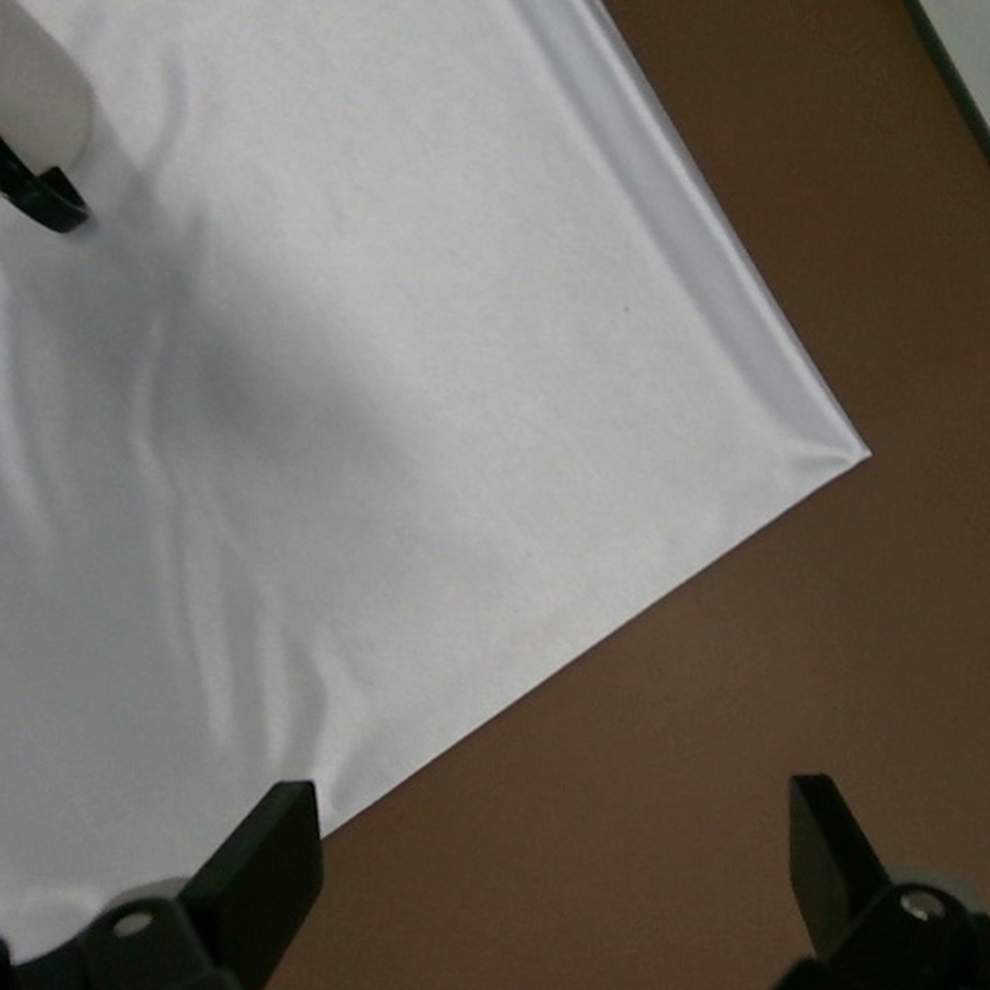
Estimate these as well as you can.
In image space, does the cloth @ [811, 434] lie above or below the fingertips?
In the frame, the cloth @ [811, 434] is above the fingertips.
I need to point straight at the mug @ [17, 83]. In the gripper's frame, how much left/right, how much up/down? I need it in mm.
The in-plane displacement from the gripper axis to the mug @ [17, 83] amounts to 238 millimetres to the left and 214 millimetres up.
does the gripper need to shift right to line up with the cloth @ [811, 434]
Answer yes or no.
Yes.
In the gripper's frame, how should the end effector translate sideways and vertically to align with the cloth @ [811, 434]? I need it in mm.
Shift 134 millimetres to the right and 61 millimetres up.
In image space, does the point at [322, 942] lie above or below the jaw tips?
The point at [322, 942] appears below the jaw tips in the 2D image.
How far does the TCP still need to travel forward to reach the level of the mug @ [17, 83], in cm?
About 20 centimetres along the axis.
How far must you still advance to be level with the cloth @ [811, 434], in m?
Around 0.32 metres forward.
